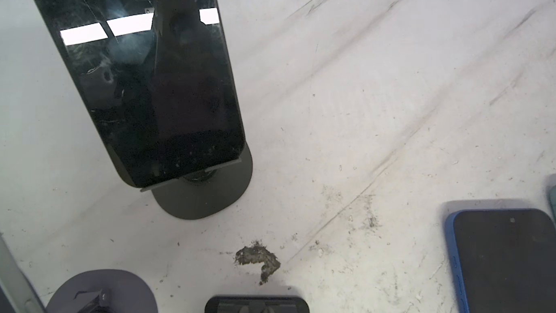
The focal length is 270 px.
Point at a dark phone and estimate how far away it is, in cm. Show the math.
Location: (127, 7)
Edges: (69, 70), (222, 32)
Size in the image = √((222 − 69)² + (70 − 32)²) = 158 px
True size ≈ 7.0 cm
Distance from the camera = focal length × true size ÷ size in the image = 270 × 7.0 ÷ 158 = 12.0 cm
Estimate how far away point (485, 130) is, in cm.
22.2
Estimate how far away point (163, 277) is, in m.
0.198
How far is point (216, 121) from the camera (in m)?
0.145
